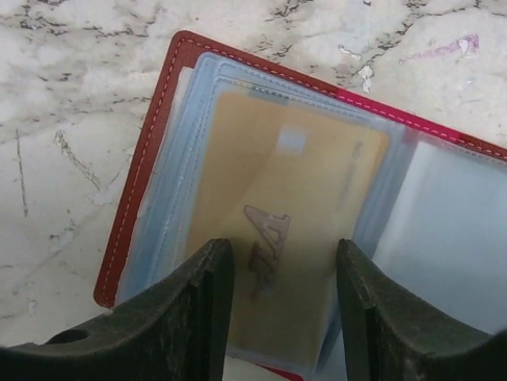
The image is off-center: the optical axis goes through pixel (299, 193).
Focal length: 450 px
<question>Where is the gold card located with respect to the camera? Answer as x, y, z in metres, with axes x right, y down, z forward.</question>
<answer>-0.002, -0.011, 0.152</answer>
